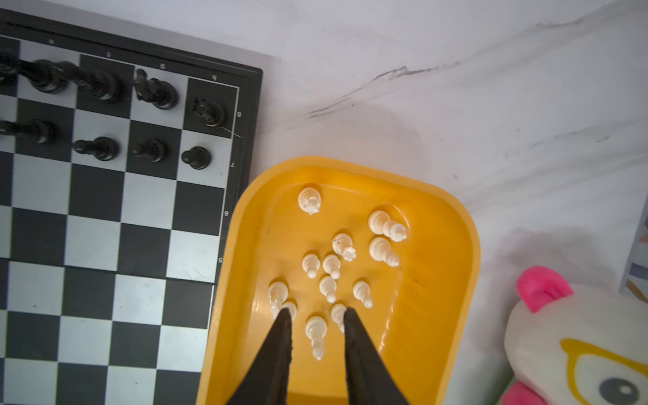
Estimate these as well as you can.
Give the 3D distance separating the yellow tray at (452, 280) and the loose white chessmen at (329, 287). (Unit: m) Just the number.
0.096

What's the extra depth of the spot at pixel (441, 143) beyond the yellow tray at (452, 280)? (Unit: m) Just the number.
0.044

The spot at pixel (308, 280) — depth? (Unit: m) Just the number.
0.205

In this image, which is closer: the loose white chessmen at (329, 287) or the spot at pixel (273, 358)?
spot at pixel (273, 358)

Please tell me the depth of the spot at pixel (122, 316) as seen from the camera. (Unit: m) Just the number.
0.175

